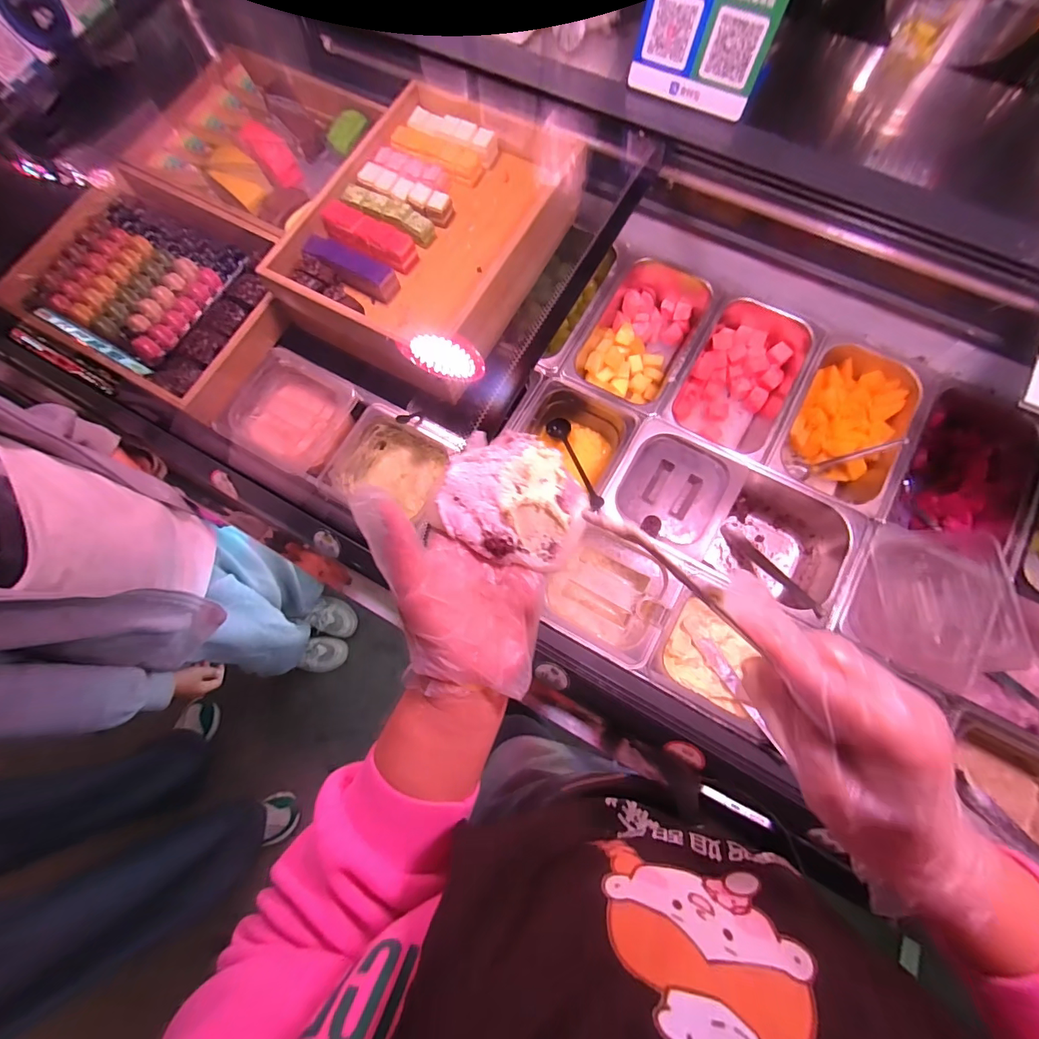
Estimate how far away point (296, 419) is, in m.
0.686
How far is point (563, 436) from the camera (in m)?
0.675
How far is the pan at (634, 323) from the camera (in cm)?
75.3
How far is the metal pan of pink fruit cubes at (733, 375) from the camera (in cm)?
73.0
